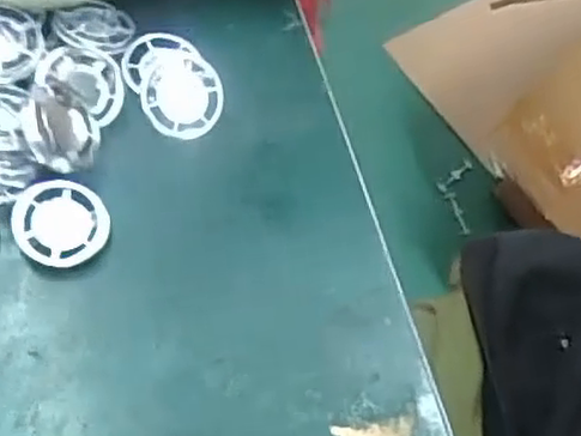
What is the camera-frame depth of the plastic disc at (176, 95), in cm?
38.0
